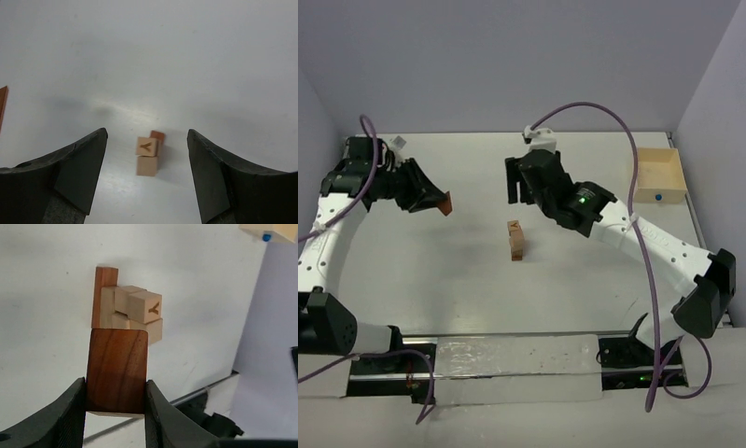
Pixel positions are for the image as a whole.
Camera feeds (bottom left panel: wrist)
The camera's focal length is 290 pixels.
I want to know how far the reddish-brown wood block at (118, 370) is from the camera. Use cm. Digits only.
14.0
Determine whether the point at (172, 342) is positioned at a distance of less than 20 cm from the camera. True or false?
False.
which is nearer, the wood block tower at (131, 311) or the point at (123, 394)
point at (123, 394)
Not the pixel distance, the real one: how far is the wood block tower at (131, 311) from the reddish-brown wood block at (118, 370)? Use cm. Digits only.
22.0
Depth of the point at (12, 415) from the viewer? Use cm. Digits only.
36.0
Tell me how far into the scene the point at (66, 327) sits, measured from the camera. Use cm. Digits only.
38.3
